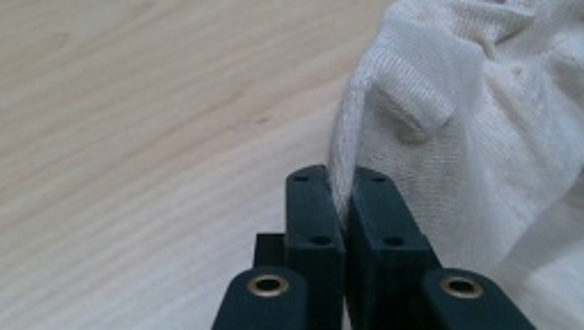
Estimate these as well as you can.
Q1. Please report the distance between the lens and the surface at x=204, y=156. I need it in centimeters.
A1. 21.1

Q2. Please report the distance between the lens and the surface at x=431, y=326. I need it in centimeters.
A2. 6.7

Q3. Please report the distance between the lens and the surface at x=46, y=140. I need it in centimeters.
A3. 21.4

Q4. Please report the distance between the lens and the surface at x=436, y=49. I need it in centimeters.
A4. 12.6

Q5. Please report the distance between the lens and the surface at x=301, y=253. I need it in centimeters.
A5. 7.8

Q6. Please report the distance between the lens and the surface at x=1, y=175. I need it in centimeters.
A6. 20.1

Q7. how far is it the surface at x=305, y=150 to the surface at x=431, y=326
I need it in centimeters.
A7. 15.1

